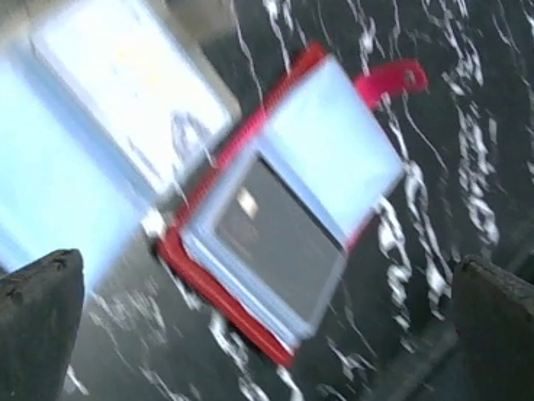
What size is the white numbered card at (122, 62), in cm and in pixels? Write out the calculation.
Actual size ≈ 9.1 cm
Edge pixels: (72, 3), (202, 155)
Size in the image = sqrt((202 - 72)^2 + (155 - 3)^2) = 200 px
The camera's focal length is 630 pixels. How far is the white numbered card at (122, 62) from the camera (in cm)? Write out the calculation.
Distance from the camera = focal length * actual size / size in the image = 630 * 9.1 / 200 = 28.7 cm
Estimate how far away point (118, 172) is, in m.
0.282
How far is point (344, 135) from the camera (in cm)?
36.4
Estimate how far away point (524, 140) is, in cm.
53.7
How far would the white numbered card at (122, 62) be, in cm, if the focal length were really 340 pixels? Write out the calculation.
Distance from the camera = focal length * actual size / size in the image = 340 * 9.1 / 200 = 15.5 cm
